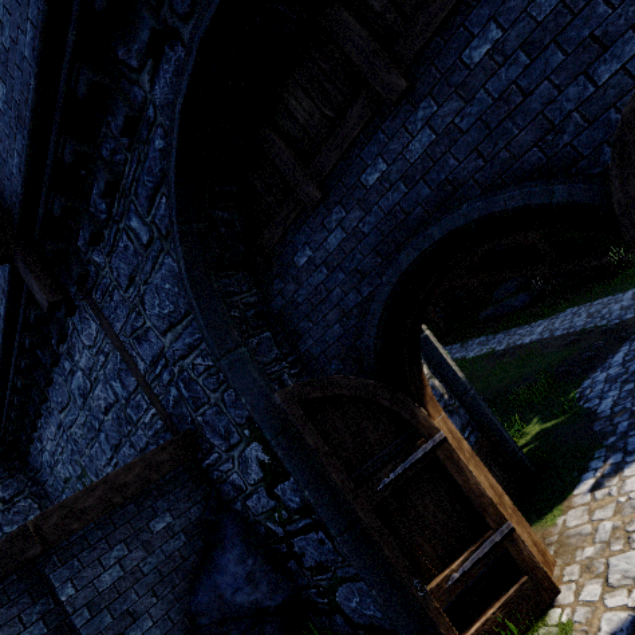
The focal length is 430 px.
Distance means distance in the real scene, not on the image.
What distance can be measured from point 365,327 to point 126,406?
16.3ft

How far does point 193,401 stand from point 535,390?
358 inches

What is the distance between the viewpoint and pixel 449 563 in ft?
14.8

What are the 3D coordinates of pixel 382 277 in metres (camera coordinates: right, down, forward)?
(0.72, -0.42, 5.01)

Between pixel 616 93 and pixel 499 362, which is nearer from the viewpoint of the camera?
pixel 616 93

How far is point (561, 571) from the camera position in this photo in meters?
4.92

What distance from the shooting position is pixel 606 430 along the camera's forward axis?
7530mm

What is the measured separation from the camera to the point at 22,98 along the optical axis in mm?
5807

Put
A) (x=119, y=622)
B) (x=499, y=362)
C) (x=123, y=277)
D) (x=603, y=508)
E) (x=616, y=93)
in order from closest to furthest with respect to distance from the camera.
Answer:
1. (x=616, y=93)
2. (x=119, y=622)
3. (x=603, y=508)
4. (x=123, y=277)
5. (x=499, y=362)

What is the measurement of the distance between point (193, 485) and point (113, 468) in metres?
3.48

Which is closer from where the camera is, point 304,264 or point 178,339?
point 304,264

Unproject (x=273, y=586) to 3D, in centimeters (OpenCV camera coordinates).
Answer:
(-64, 386, 580)

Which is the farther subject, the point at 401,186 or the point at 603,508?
the point at 603,508

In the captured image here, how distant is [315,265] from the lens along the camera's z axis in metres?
5.51

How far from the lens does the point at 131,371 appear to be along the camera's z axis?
7.13 metres

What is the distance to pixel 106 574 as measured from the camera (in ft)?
17.0

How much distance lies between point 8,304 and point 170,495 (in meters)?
5.39

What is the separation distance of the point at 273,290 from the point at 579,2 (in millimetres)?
4067

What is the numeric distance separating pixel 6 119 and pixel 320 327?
18.2ft

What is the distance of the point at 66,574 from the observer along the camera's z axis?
4.95 meters

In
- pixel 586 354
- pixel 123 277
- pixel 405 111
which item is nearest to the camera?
pixel 405 111

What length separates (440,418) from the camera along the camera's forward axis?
537cm

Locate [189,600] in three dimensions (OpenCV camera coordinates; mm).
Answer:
(-1799, 3974, 5559)
